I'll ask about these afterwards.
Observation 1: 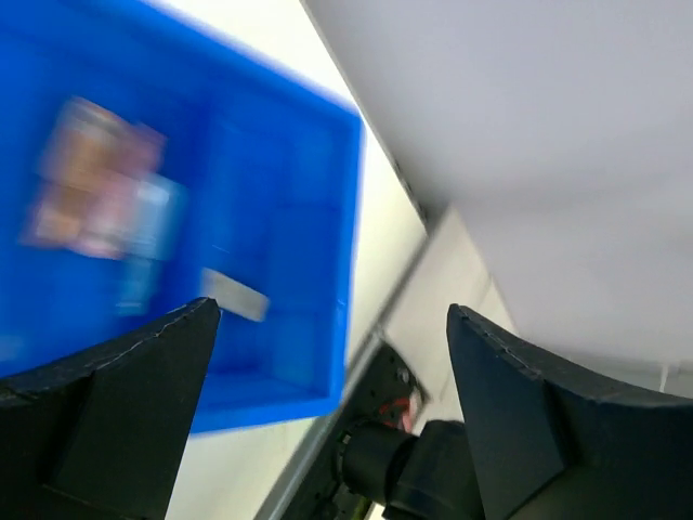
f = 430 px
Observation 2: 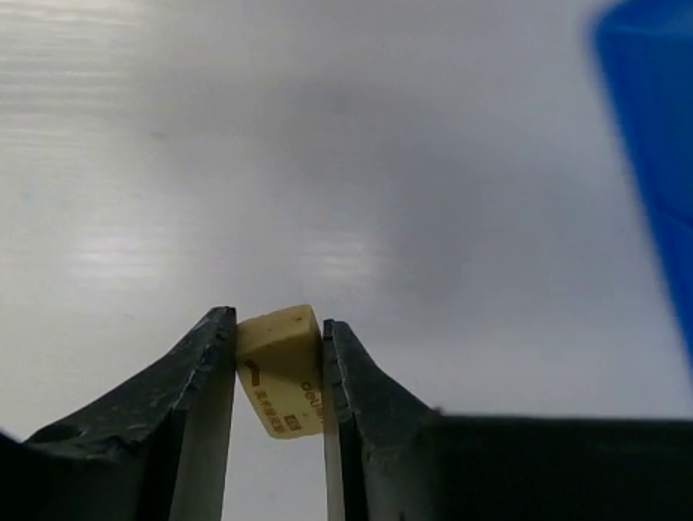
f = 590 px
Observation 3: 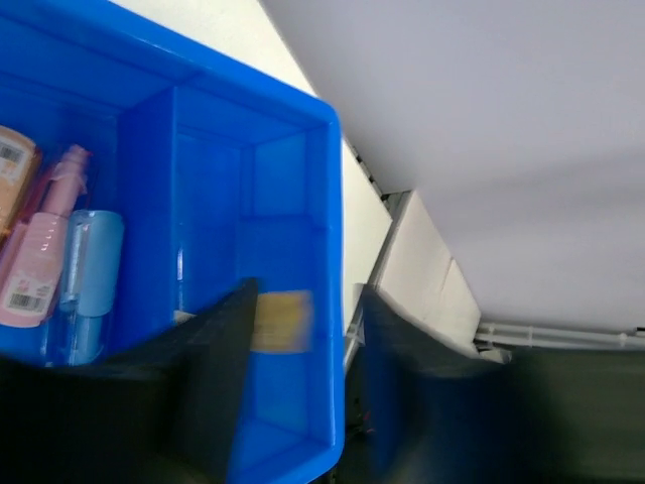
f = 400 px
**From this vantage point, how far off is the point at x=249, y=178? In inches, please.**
10.3

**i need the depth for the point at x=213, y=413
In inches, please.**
3.7

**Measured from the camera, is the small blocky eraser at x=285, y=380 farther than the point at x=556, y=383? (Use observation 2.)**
no

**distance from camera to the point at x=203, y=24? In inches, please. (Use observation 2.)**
7.3

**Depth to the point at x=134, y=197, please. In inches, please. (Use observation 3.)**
7.5

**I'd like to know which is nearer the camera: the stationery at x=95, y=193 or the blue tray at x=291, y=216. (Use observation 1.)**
stationery

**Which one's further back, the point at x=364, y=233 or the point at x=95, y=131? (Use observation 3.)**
point at x=364, y=233

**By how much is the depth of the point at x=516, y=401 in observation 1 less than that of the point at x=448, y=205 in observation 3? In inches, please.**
14.7

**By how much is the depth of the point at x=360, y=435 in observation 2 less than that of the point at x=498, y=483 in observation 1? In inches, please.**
1.0

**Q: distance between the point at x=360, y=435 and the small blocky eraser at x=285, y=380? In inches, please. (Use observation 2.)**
2.8

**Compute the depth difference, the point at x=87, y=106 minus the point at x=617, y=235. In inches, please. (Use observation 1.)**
-7.6

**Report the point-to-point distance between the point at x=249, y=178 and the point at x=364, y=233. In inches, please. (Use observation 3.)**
6.3

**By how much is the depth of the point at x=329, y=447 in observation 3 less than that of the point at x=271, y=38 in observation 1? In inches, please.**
5.0

